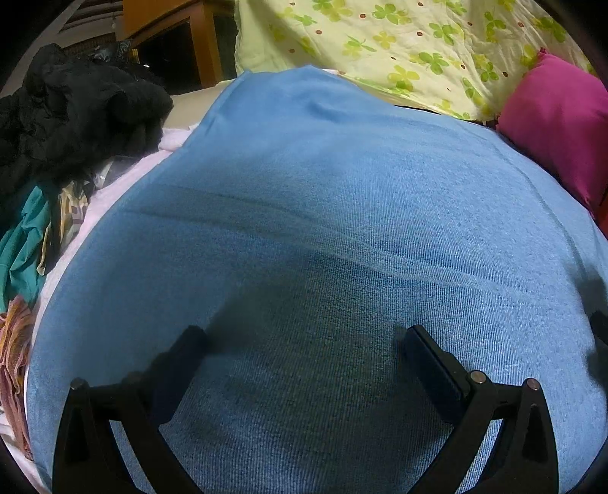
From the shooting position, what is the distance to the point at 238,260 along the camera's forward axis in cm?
14.4

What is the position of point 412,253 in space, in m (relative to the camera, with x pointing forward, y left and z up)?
(0.140, -0.071, 0.004)

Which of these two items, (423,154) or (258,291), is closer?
(258,291)

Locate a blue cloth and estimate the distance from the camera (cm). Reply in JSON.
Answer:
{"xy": [323, 213], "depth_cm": 16.9}

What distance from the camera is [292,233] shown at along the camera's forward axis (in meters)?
0.16

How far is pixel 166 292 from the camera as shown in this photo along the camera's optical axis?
0.429 ft

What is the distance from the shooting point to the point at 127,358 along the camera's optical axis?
0.10 metres

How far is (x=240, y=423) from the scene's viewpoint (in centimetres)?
8.3

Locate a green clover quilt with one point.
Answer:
(398, 48)

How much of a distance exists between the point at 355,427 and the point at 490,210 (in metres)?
0.20

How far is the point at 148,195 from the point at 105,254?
0.09m

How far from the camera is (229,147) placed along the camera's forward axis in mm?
279

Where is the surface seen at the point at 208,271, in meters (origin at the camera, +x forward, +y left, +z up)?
(0.140, 0.061, -0.007)

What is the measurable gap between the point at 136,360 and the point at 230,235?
107mm

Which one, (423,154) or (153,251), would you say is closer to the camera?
(153,251)

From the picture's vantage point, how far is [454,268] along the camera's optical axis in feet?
0.42

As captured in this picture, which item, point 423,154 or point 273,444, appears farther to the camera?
point 423,154

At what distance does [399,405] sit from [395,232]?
0.11 m

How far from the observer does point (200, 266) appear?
143 millimetres
